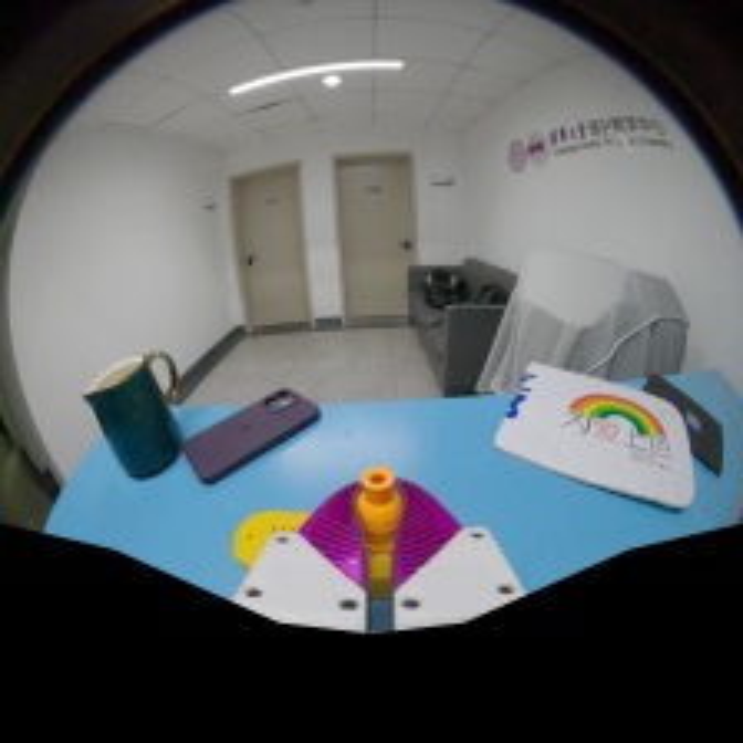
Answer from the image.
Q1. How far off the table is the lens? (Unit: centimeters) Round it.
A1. 20 centimeters

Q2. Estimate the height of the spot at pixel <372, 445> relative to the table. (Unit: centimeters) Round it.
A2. 0 centimeters

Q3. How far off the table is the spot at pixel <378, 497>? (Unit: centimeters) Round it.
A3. 10 centimeters

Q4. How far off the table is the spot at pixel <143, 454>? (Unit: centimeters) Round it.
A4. 3 centimeters

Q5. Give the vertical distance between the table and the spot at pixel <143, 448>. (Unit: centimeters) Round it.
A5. 4 centimeters

